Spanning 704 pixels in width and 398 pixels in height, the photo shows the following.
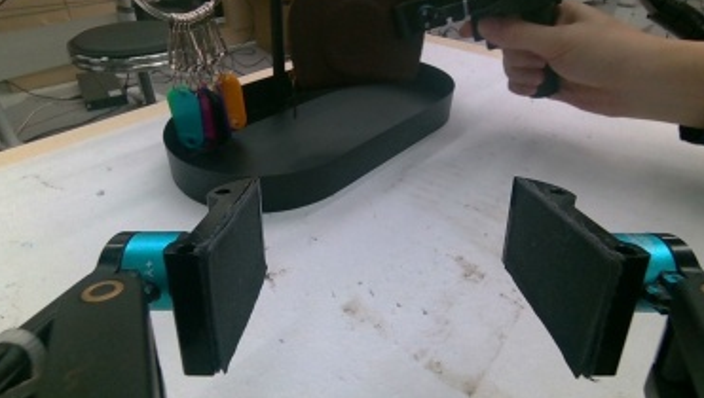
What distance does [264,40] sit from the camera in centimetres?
259.3

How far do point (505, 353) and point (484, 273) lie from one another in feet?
0.17

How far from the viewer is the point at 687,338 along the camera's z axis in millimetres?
61

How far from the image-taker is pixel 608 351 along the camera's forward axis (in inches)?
2.97

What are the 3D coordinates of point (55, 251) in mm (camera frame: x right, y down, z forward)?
(-180, 32, 246)

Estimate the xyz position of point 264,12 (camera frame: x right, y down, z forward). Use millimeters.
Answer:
(-518, -1109, 2444)

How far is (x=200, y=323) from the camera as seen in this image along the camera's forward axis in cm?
7.6

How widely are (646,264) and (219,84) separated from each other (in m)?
0.31

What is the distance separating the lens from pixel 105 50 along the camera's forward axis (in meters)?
0.95

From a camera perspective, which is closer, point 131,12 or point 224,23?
point 131,12

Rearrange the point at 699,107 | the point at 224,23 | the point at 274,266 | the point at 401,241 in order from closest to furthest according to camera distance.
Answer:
the point at 274,266 < the point at 401,241 < the point at 699,107 < the point at 224,23

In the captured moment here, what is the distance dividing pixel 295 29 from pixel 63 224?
0.21m

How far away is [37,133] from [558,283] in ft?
6.80

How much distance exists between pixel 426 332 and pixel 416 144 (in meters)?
0.20

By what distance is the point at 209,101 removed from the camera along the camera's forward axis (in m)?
0.32

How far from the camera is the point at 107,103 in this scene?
1901 mm

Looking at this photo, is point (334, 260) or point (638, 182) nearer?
point (334, 260)

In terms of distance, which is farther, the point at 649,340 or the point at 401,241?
the point at 401,241

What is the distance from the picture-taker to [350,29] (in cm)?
31.7

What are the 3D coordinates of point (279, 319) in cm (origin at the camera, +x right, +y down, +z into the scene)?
(-3.7, 6.2, 21.0)

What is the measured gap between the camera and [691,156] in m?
0.36

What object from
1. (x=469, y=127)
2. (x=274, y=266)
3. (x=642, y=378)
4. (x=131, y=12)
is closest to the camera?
(x=642, y=378)

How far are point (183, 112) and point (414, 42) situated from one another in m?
0.19
